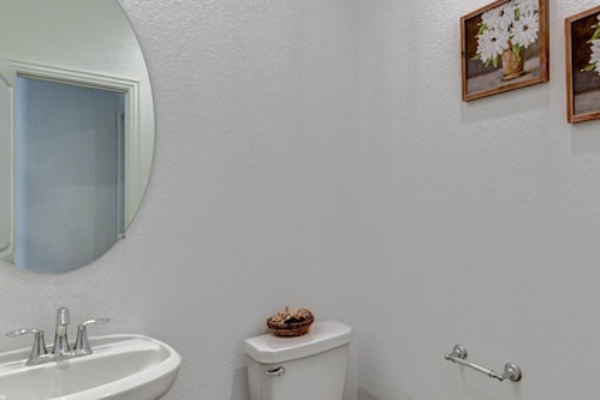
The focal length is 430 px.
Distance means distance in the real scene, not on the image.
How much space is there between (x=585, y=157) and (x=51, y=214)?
154cm

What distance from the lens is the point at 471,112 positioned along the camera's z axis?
1.43 m

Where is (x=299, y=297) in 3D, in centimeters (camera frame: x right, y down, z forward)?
(0, 40, 176)

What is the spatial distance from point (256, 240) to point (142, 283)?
42 centimetres

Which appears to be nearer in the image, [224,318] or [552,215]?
[552,215]

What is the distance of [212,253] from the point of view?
1.58 metres

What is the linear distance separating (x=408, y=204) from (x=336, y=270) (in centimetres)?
44

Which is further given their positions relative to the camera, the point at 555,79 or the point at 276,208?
the point at 276,208

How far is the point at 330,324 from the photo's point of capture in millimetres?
1739

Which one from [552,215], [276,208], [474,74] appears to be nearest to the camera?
[552,215]

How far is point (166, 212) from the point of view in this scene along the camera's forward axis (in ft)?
4.92

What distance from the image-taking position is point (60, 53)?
1.39 m

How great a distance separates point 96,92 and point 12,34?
0.81 ft

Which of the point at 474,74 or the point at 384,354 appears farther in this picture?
the point at 384,354

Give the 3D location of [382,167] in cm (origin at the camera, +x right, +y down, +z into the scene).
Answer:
(35, -14, 179)

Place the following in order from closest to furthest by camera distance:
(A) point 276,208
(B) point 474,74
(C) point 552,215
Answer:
(C) point 552,215 → (B) point 474,74 → (A) point 276,208

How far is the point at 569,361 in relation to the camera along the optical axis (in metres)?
1.13

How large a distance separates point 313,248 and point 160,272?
60 centimetres

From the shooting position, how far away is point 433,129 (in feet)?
5.13

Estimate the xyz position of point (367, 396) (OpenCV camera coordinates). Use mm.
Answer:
(300, 862, 1863)

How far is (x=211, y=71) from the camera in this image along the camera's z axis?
5.20 ft

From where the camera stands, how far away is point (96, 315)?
1.39m

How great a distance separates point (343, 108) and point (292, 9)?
442 mm
